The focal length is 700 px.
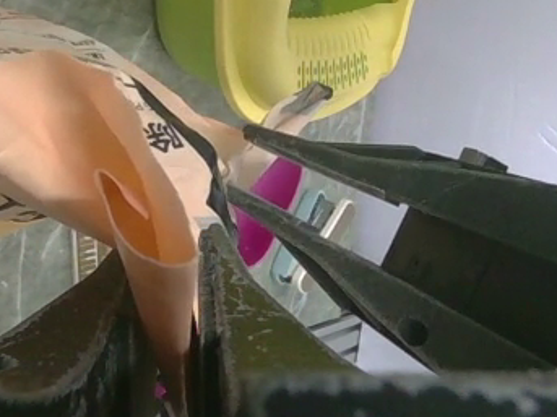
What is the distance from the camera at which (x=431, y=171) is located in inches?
8.84

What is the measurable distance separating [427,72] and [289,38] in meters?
0.458

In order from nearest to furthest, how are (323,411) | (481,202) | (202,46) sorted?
(323,411)
(481,202)
(202,46)

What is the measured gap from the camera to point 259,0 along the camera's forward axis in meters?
0.421

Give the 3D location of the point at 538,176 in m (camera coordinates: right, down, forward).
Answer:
(0.297, -0.039, 0.838)

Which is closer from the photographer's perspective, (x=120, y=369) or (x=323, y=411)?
(x=323, y=411)

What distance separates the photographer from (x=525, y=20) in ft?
2.752

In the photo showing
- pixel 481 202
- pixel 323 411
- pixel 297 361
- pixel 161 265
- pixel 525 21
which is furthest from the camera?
pixel 525 21

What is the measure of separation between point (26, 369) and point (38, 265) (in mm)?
388

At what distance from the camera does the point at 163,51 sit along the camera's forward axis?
50.3 cm

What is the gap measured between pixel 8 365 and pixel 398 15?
1.937 ft

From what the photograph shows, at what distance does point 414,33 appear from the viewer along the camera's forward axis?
2.967 feet

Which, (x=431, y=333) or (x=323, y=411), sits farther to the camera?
(x=431, y=333)

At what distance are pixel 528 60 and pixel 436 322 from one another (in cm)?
69.9

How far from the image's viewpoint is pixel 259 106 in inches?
18.57

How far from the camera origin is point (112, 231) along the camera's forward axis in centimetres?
10.2

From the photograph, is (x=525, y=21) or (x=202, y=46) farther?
(x=525, y=21)

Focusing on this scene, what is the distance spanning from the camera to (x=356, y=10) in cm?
59.7

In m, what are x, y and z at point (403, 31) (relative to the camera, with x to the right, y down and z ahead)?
(0.109, -0.156, 0.617)

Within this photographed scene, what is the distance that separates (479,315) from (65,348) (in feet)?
0.586

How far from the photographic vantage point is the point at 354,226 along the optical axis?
0.932 m

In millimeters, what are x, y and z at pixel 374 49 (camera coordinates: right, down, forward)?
(80, -136, 596)

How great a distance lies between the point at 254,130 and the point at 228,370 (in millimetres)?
173
